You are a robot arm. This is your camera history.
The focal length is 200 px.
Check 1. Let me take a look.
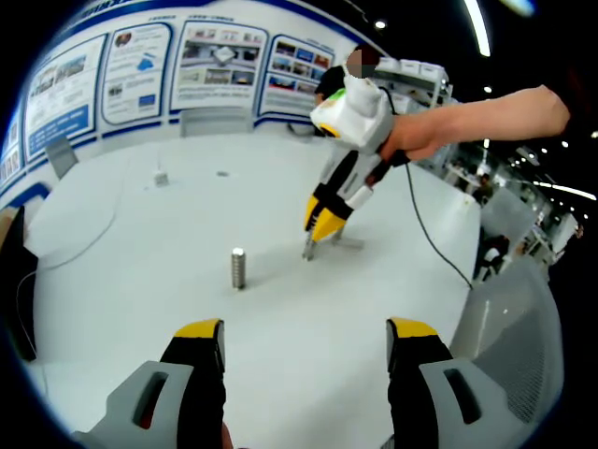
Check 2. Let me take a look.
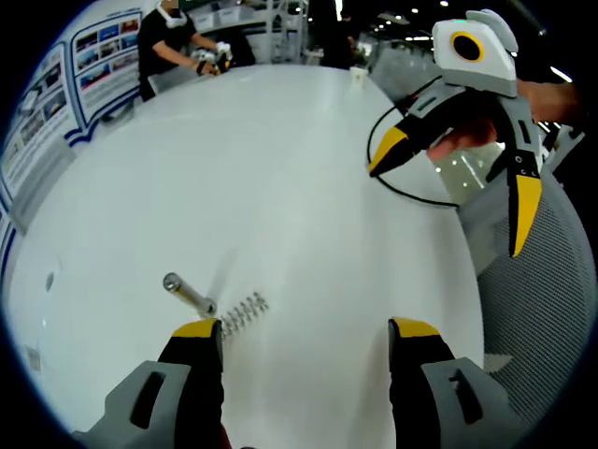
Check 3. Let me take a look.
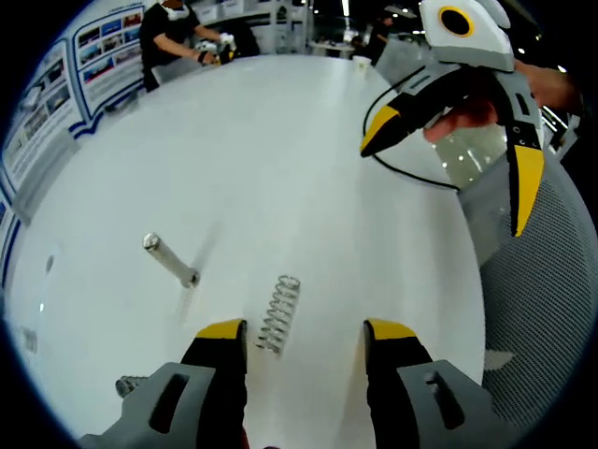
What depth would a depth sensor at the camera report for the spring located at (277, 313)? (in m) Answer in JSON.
{"result_m": 0.124}
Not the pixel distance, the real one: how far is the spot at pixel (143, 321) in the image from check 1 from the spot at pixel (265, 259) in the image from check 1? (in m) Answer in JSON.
{"result_m": 0.186}
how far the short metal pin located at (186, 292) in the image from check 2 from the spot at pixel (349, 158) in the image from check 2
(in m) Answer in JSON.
{"result_m": 0.252}
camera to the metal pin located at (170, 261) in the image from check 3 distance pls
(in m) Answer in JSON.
{"result_m": 0.100}
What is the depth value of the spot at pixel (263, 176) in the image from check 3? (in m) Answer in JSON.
{"result_m": 0.199}
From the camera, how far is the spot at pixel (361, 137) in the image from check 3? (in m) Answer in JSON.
{"result_m": 0.258}
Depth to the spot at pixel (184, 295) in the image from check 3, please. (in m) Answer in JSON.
{"result_m": 0.126}
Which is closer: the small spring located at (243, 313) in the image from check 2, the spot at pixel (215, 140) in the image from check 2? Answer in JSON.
{"result": "small spring located at (243, 313) in the image from check 2"}
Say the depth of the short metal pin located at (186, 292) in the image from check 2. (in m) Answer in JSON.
{"result_m": 0.097}
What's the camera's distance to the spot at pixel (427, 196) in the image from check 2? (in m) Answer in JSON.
{"result_m": 0.226}
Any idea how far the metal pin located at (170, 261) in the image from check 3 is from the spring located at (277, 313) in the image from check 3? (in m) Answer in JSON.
{"result_m": 0.077}
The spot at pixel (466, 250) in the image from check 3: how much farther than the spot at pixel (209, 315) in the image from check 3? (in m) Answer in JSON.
{"result_m": 0.036}
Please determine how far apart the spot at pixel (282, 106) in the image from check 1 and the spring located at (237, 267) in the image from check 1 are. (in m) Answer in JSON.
{"result_m": 2.438}
